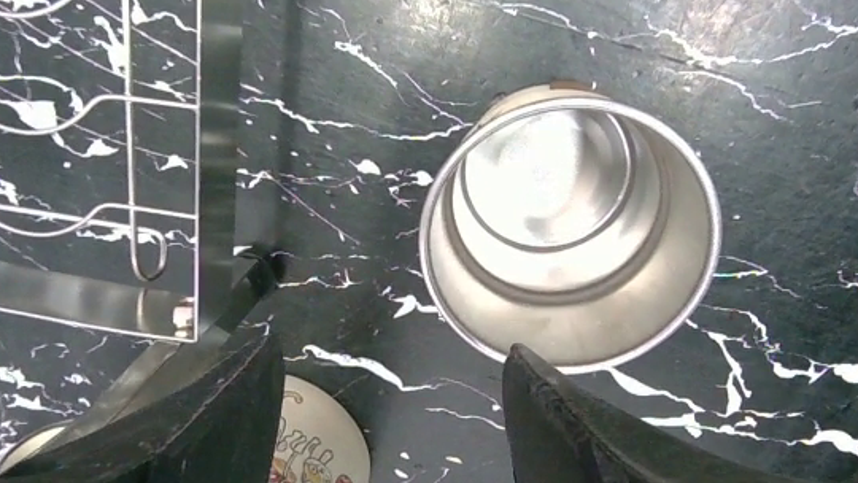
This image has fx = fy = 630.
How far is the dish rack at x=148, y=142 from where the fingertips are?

around 16.7 cm

